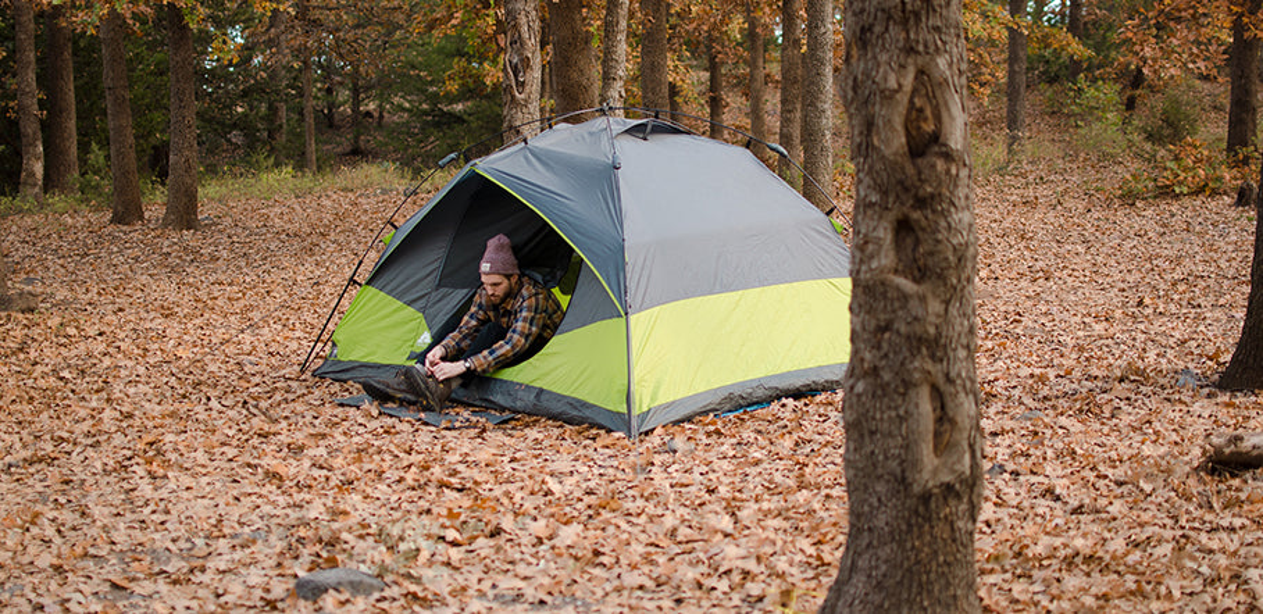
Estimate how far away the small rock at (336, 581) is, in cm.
355.9
